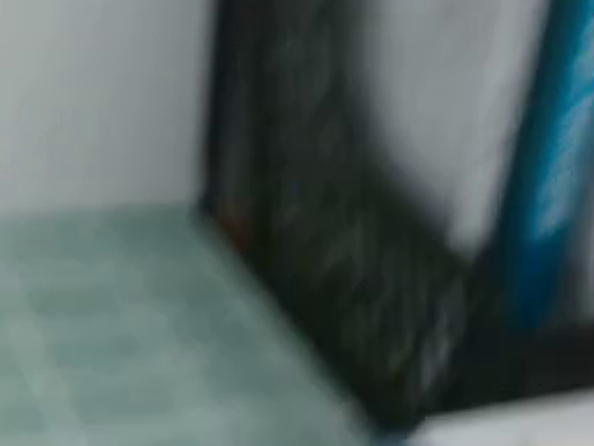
Input: Report the point-to-point distance between point 447,333 and point 472,324. Answer in inches. Tell me briefly.
Output: Between point 447,333 and point 472,324, the distance is 0.8 inches.
Input: Range to point 79,301? Answer in inches. Tell me briefly.
Output: The camera is separated from point 79,301 by 22.5 inches.
Input: What's nearer the camera in this picture, point 447,333 or point 190,343? Tell me briefly.
Output: Weighing point 447,333 against point 190,343 for camera distance, the nearer is point 447,333.
Input: Distance of point 474,137 from the lens? Answer in inches. Tell me briefly.
Output: From the viewpoint of this photo, point 474,137 is 17.7 inches away.
